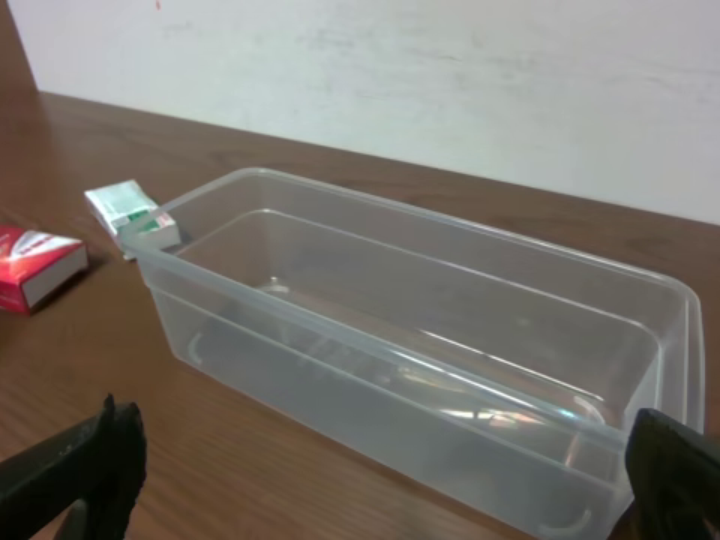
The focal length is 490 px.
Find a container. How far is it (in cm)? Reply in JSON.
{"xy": [465, 345], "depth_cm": 36.1}
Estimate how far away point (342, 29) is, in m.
0.594
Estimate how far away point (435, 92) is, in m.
0.584
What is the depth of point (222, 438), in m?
0.289
